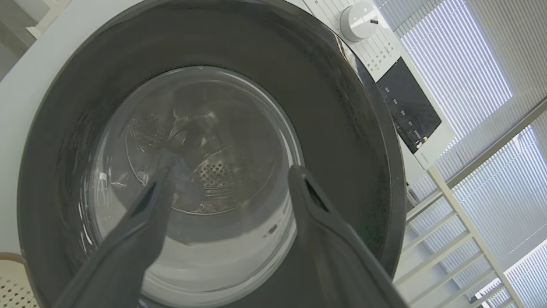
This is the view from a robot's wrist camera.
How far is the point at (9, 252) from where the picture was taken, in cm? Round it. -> about 39 centimetres
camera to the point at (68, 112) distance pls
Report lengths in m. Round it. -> about 0.34 metres
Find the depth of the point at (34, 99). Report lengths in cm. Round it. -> about 36 centimetres
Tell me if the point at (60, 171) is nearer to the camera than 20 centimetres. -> no
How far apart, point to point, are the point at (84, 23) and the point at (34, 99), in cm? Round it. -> about 13 centimetres
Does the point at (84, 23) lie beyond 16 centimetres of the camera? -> yes
